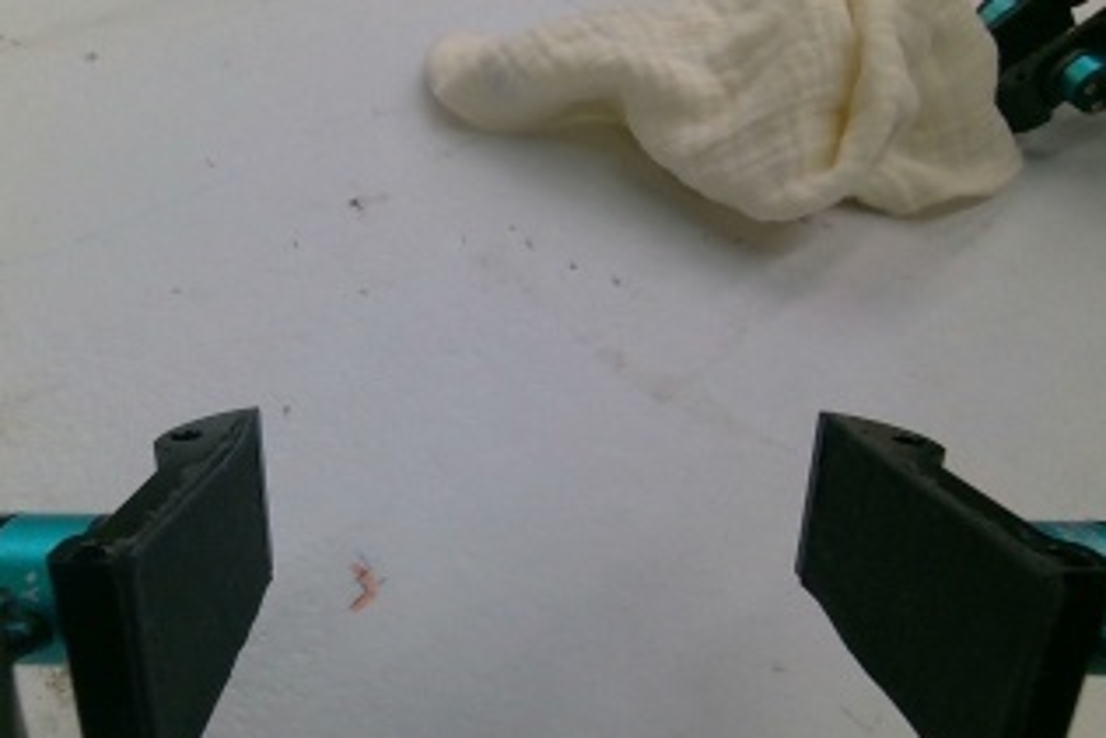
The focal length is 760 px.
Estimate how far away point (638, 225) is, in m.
0.248
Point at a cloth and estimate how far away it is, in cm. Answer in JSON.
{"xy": [810, 103], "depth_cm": 23.3}
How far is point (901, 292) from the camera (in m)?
0.230
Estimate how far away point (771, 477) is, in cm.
18.6
